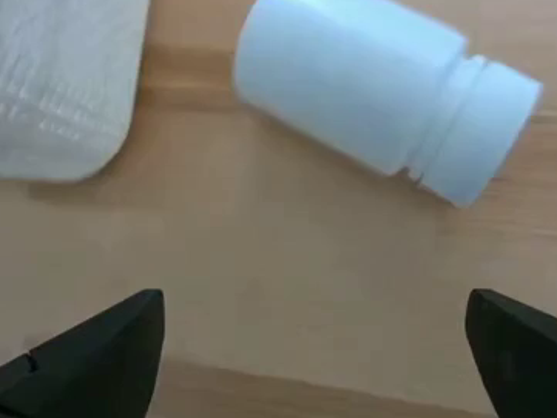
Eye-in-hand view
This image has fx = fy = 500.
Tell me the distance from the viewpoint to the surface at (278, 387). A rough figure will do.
153 millimetres.
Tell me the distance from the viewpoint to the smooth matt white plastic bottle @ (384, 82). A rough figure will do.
123 millimetres.
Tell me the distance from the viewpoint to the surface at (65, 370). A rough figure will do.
66 millimetres.
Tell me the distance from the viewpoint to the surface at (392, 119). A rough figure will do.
124 millimetres.
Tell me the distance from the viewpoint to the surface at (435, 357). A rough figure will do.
146 millimetres.
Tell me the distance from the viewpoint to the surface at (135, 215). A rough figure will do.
170 millimetres.
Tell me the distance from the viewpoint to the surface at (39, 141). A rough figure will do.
Around 131 millimetres.
